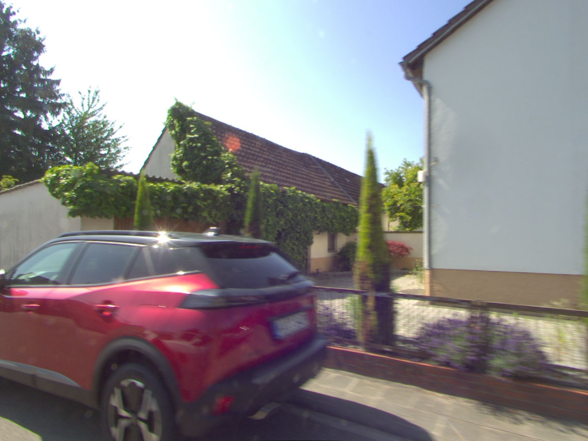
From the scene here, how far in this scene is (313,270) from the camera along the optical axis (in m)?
14.4

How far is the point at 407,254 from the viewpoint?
48.8ft

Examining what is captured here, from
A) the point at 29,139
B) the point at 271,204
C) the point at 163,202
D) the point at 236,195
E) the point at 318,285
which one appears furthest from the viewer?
the point at 29,139

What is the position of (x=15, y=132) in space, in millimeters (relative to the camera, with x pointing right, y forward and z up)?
(-21285, 28096, 6445)

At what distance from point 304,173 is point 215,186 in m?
6.65

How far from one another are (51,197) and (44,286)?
18.9ft

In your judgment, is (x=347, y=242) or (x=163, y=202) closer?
(x=163, y=202)

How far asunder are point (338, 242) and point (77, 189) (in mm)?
11653

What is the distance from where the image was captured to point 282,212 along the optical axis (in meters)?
11.0

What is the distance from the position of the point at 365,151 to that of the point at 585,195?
4.79 meters

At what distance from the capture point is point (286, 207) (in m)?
11.1

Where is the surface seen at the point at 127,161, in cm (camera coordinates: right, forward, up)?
(-1465, 3209, 502)

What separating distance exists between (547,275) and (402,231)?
9276 millimetres

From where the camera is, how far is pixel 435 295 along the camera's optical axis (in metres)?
7.44

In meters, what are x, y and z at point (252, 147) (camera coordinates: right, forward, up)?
(-1.52, 13.29, 2.56)

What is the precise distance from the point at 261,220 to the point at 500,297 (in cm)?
489

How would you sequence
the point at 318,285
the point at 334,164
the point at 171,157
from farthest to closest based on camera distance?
the point at 334,164
the point at 171,157
the point at 318,285

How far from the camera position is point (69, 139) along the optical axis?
28.9m

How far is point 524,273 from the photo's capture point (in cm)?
662

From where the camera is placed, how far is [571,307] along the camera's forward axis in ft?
20.5

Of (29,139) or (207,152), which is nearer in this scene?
(207,152)

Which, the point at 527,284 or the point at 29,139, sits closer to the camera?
the point at 527,284

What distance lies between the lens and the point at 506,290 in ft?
22.3
